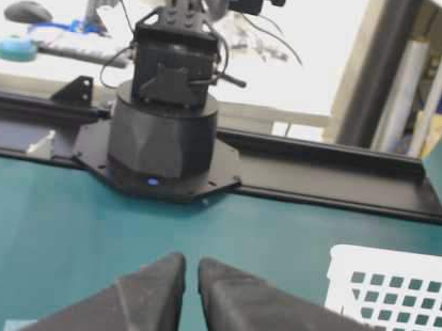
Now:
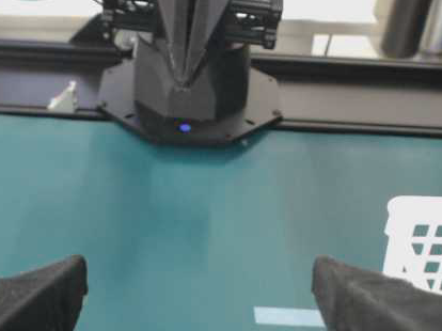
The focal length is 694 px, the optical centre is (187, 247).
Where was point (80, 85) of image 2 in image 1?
[57, 137]
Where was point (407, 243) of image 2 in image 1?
[345, 288]
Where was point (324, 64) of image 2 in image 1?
[280, 143]
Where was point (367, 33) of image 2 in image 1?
[324, 126]
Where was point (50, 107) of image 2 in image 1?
[29, 151]
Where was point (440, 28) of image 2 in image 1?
[390, 134]
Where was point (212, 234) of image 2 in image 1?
hidden
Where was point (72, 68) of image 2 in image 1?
[51, 122]
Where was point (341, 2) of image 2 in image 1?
[300, 95]
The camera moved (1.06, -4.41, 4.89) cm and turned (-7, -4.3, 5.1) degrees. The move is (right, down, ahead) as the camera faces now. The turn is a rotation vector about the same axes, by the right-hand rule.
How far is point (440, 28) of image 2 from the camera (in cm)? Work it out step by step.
Match in image 1: (390, 134)
Lens distortion: small
With the camera's turn undone = (390, 134) rotated by (7, 4.3, -5.1) degrees = (440, 19)
Parallax in y = 19 - 28 = -9 px, too small to triangulate
Depth: about 270.7 cm
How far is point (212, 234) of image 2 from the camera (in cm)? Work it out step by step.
Match in image 1: hidden, so can't triangulate
Depth: about 62.2 cm
